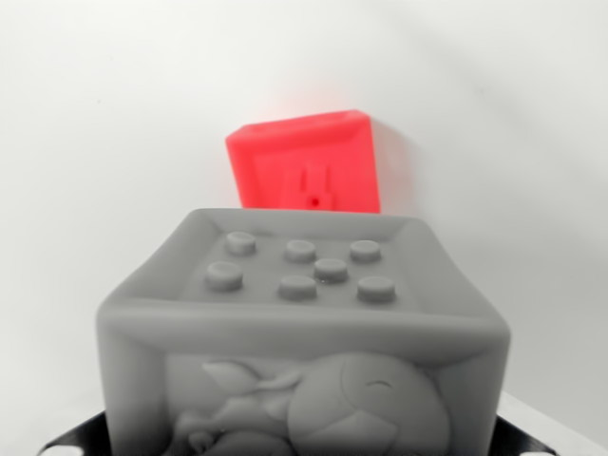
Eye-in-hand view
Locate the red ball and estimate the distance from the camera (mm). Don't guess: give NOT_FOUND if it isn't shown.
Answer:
NOT_FOUND
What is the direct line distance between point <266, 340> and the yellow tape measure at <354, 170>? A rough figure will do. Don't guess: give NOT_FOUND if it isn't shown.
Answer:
NOT_FOUND
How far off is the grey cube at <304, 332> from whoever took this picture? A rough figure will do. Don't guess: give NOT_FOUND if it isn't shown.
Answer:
68 millimetres
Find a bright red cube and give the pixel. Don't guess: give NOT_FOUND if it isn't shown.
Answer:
<306, 163>
